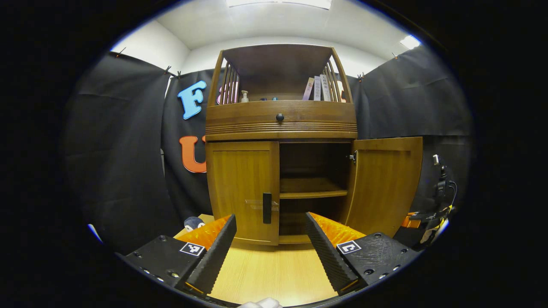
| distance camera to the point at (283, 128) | 413 millimeters |
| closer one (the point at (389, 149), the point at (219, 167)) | The point at (389, 149) |
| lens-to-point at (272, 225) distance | 441 millimeters |
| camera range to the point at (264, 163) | 425 millimeters |
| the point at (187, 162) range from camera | 843 millimeters |
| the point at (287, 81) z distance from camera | 770 millimeters |
